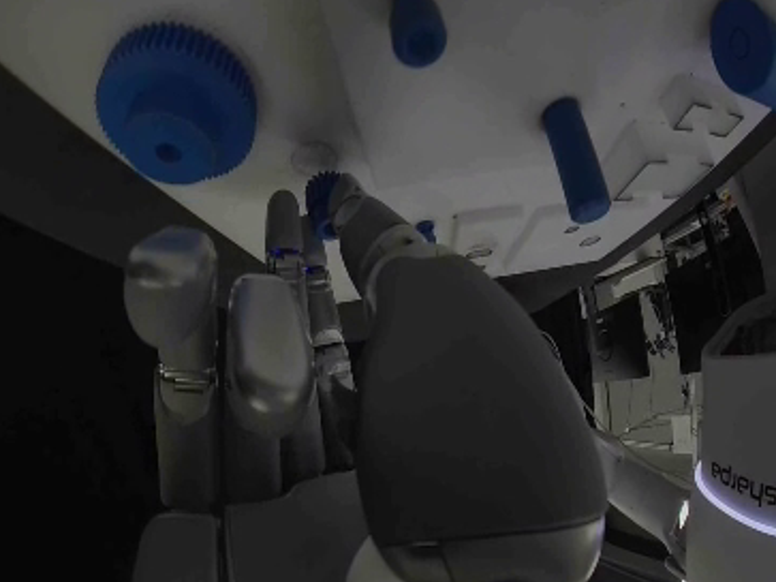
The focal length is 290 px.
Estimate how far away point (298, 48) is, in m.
0.081
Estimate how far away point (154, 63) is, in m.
0.061
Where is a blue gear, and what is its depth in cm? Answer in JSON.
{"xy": [174, 99], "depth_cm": 7.0}
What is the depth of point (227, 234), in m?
0.183
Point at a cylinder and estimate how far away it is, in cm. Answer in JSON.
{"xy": [576, 157], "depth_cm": 8.4}
